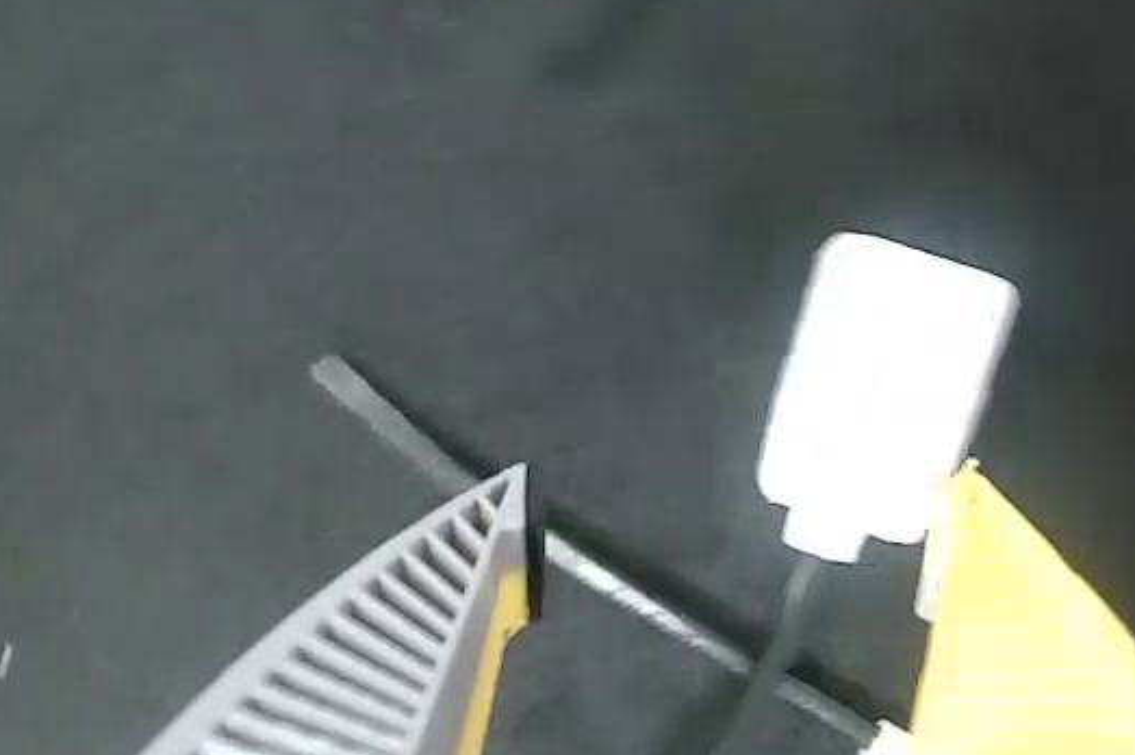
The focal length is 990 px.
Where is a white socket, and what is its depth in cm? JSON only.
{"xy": [884, 380], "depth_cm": 16.5}
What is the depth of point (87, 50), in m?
0.208
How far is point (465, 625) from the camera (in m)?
0.099
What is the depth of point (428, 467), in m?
0.198
